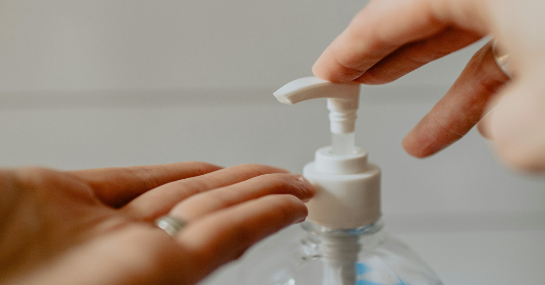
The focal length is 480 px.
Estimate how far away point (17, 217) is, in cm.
17.3
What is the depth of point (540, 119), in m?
0.125
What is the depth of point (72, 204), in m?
0.173
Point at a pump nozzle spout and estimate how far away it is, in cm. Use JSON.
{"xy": [335, 105], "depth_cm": 20.4}
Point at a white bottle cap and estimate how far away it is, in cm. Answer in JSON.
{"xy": [336, 169], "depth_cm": 20.9}
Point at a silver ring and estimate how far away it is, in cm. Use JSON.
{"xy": [502, 59], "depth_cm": 19.1}
